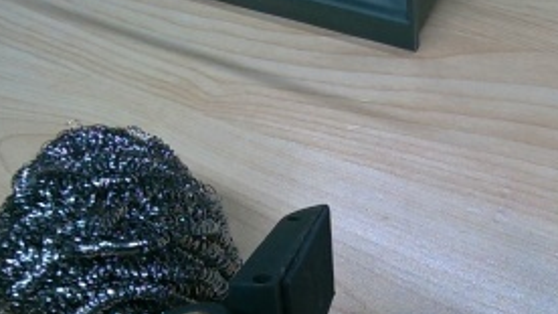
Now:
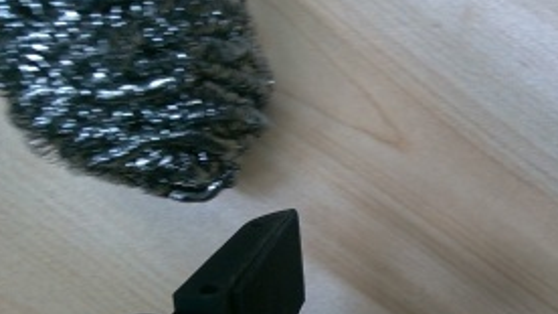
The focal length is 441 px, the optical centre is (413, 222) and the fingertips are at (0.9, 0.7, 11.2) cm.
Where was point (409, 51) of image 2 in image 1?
[361, 236]
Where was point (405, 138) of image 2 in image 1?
[368, 307]
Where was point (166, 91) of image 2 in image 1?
[139, 251]
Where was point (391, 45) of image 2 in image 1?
[344, 234]
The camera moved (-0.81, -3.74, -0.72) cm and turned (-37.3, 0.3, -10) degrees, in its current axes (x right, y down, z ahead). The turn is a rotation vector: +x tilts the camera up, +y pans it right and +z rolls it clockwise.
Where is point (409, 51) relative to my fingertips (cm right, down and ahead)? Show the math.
In image 1: (361, 236)
Lens distortion: small
Corrected for the turn = (361, 236) rotated by (37.3, -0.3, 10) degrees = (374, -104)
Shift in y = -104 − 51 = -155 px
Pixels from centre = -104 − 222 = -326 px
Depth = (focal length × move down − pixels from centre × move ahead) / shift = (441 × (-3.74) − (-326) × (-0.72)) / (-155) = (-1649.34 − 234.72) / (-155) = -1884.06 / (-155) = 12.2 cm
Right of the camera = (x − centre x) × depth / focal length = (409 − 413) × 12.2 / 441 = -0.1 cm
Down from the camera = (y − centre y) × depth / focal length = (51 − 222) × 12.2 / 441 = -4.7 cm
From the fingertips = (right, down, depth) − fingertips = (-0.1, -4.7, 12.2) − (0.9, 0.7, 11.2) = (-1.0, -5.4, 1.0) cm
Between the fingers? no
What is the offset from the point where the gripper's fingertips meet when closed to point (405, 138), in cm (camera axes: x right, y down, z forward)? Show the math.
In image 1: (368, 307)
Lens distortion: small
Corrected for the turn = (368, 307) rotated by (37.3, -0.3, 10) degrees = (373, -6)
Shift in y = -6 − 138 = -144 px
Pixels from centre = -6 − 222 = -228 px
Depth = (focal length × move down − pixels from centre × move ahead) / shift = (441 × (-3.74) − (-228) × (-0.72)) / (-144) = (-1649.34 − 164.16) / (-144) = -1813.5 / (-144) = 12.6 cm
Right of the camera = (x − centre x) × depth / focal length = (405 − 413) × 12.6 / 441 = -0.2 cm
Down from the camera = (y − centre y) × depth / focal length = (138 − 222) × 12.6 / 441 = -2.4 cm
From the fingertips = (right, down, depth) − fingertips = (-0.2, -2.4, 12.6) − (0.9, 0.7, 11.2) = (-1.1, -3.1, 1.4) cm
Between the fingers? no
